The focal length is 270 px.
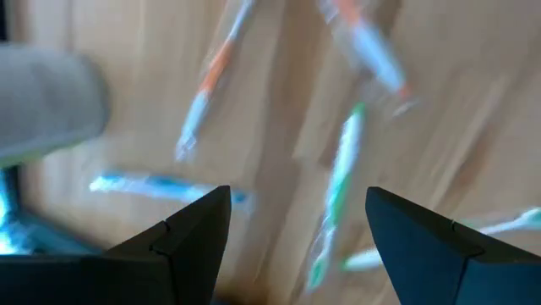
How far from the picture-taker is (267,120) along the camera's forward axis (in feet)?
0.841

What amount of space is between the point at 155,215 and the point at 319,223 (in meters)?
0.197

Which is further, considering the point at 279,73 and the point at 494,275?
the point at 279,73

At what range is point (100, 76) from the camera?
295 mm

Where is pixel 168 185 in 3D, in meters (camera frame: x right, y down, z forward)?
(-0.114, 0.033, 0.302)

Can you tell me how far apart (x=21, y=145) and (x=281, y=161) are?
234 millimetres

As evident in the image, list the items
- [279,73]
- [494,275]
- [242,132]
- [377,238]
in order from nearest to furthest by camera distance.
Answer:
[494,275]
[377,238]
[279,73]
[242,132]

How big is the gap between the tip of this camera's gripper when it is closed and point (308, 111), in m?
0.147

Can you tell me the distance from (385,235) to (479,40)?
188 millimetres

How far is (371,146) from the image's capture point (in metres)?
0.236

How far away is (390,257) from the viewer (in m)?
0.089

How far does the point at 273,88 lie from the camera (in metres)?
0.246

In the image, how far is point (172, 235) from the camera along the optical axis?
2.61 inches

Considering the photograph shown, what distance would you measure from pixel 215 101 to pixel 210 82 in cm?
1.9

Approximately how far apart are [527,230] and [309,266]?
18.8 centimetres

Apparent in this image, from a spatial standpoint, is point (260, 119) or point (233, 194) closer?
point (260, 119)

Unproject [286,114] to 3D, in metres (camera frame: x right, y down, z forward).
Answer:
(0.013, -0.036, 0.250)

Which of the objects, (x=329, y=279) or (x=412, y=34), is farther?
(x=329, y=279)

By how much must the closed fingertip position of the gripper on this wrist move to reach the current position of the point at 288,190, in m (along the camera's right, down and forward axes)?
(0.006, 0.016, 0.161)

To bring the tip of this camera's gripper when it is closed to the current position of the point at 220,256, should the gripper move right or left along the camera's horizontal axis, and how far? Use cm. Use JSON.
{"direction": "left", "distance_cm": 2.8}

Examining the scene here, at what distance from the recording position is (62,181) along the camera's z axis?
14.16 inches

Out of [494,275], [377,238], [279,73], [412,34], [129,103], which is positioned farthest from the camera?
[129,103]

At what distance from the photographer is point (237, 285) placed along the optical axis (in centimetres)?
32.5

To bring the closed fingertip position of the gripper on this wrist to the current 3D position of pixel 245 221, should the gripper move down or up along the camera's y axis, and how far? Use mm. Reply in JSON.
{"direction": "down", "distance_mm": 53}

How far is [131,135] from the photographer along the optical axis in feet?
1.005

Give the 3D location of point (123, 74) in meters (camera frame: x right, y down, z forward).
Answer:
(-0.156, -0.085, 0.286)

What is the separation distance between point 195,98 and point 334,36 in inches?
5.39
